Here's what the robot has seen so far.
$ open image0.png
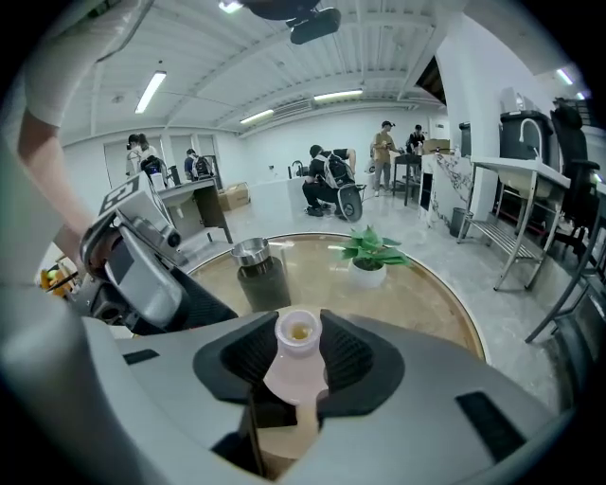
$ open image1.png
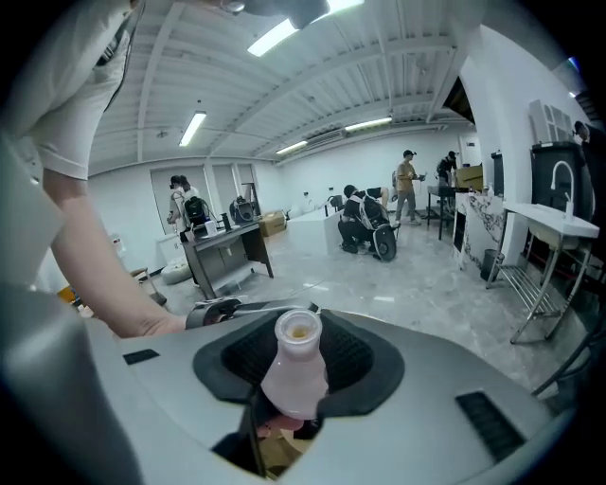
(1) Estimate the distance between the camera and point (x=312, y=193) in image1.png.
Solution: The z-distance from the camera to point (x=312, y=193) in image1.png is 5.60 m.
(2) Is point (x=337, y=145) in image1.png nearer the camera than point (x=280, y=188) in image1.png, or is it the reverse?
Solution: From the camera's viewpoint, the closer of point (x=337, y=145) in image1.png and point (x=280, y=188) in image1.png is point (x=337, y=145) in image1.png.
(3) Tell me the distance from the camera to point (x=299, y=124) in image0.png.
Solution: In camera coordinates, point (x=299, y=124) in image0.png has a depth of 4.18 m.
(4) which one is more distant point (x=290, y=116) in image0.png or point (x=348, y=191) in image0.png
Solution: When point (x=290, y=116) in image0.png and point (x=348, y=191) in image0.png are compared by camera distance, the farther is point (x=290, y=116) in image0.png.
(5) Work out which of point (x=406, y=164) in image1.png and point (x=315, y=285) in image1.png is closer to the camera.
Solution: Between point (x=406, y=164) in image1.png and point (x=315, y=285) in image1.png, the lens is nearest to point (x=315, y=285) in image1.png.
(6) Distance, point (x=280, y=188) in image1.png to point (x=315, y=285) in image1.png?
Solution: The straight-line distance between point (x=280, y=188) in image1.png and point (x=315, y=285) in image1.png is 5.41 m.
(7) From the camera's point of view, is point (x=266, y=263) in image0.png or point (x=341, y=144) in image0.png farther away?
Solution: Of point (x=341, y=144) in image0.png and point (x=266, y=263) in image0.png, the more remote from the camera is point (x=341, y=144) in image0.png.
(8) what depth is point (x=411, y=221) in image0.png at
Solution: The depth of point (x=411, y=221) in image0.png is 1.52 m.
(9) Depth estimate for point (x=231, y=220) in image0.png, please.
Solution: The depth at point (x=231, y=220) in image0.png is 2.70 m.
